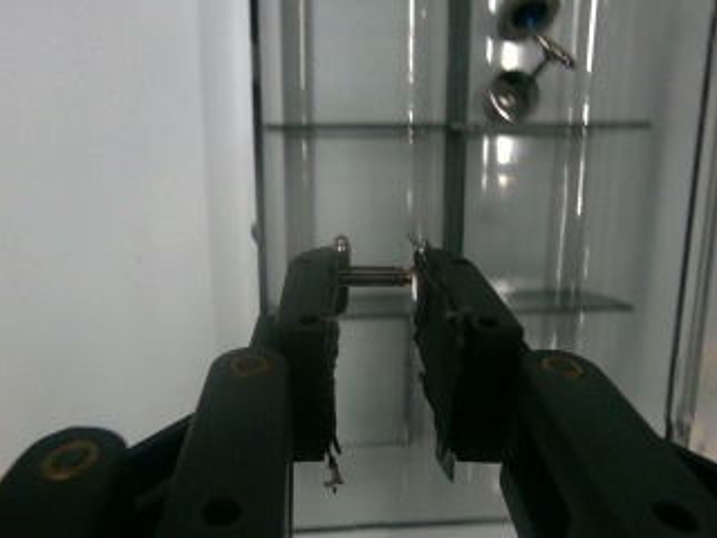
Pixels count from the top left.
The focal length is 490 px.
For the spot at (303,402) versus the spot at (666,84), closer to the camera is the spot at (303,402).
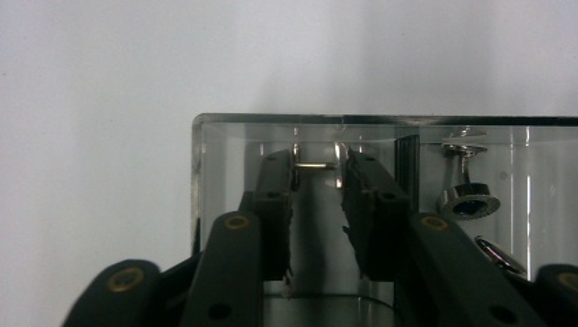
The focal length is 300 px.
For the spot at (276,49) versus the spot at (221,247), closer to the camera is the spot at (221,247).
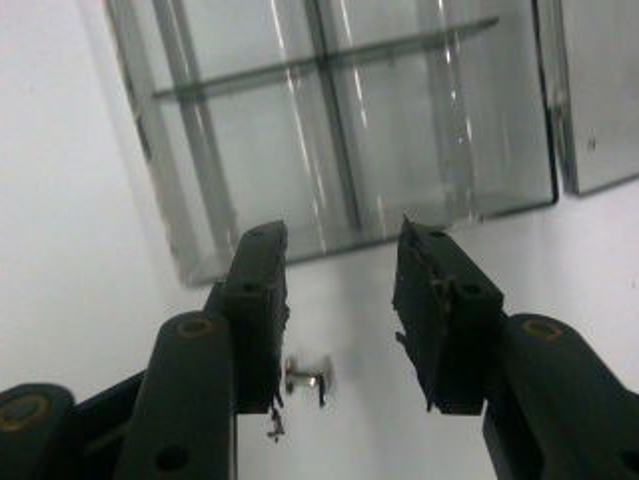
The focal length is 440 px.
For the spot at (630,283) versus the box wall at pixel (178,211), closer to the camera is the box wall at pixel (178,211).
